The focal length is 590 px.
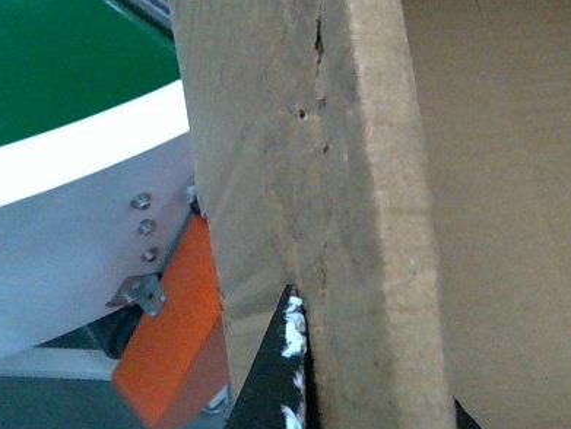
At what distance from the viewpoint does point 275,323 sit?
8.7 centimetres

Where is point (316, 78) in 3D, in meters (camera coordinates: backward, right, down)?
(-0.071, 0.004, -0.017)

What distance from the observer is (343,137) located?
6.5 centimetres

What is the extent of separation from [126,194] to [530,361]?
335 mm

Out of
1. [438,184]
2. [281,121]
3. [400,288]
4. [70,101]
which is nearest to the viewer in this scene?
[400,288]

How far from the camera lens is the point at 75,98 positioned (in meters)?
0.55

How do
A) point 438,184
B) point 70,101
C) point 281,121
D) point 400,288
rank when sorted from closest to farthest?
point 400,288 < point 281,121 < point 438,184 < point 70,101

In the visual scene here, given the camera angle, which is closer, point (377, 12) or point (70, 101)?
point (377, 12)

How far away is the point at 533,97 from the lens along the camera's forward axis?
290 millimetres

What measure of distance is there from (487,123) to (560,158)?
0.130 ft

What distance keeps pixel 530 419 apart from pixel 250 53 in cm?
21.8

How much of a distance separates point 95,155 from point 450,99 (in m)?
0.29

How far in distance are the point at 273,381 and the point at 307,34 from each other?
43 millimetres

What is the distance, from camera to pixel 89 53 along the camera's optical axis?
59.4 centimetres

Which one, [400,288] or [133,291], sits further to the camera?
[133,291]

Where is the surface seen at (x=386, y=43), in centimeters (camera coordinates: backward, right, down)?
(-6.1, 1.0, -1.8)

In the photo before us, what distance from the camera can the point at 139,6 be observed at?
2.099ft

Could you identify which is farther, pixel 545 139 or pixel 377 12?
pixel 545 139

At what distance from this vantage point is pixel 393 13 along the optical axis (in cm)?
6.2

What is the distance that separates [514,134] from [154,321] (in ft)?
1.39

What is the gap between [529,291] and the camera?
265mm

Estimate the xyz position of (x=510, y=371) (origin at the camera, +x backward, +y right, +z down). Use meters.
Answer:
(-0.255, 0.094, 0.066)

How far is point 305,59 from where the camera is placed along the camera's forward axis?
7.4 cm
